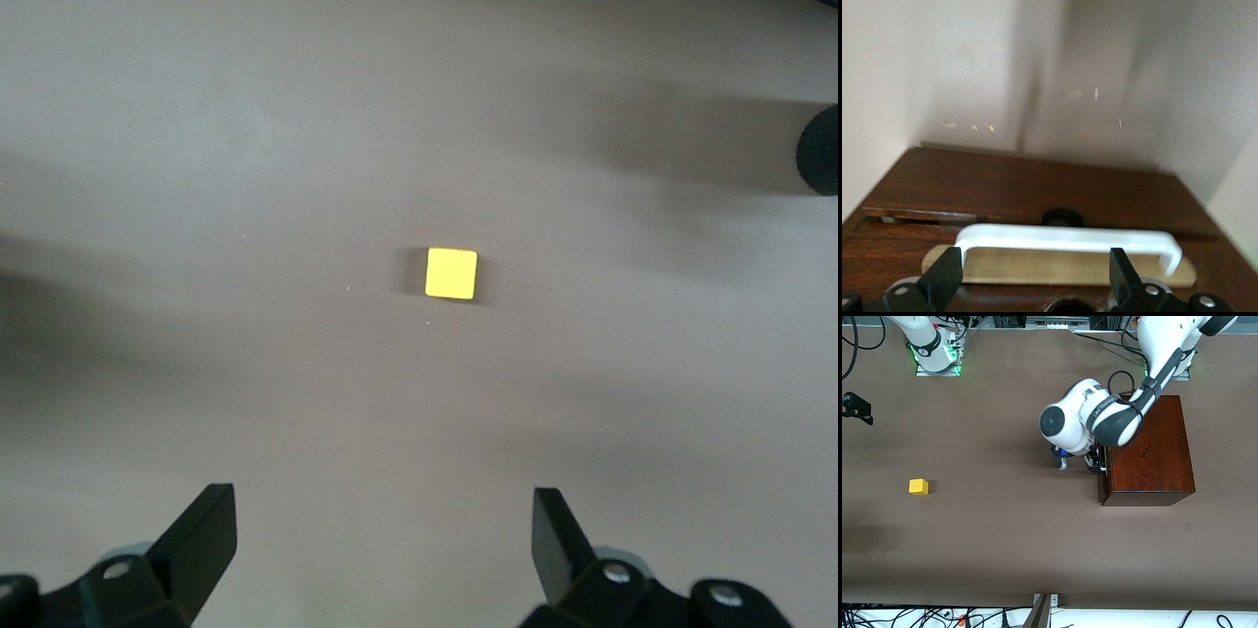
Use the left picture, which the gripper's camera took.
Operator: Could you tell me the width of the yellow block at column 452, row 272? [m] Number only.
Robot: 0.052
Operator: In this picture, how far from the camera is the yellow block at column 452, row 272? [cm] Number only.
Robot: 53.4
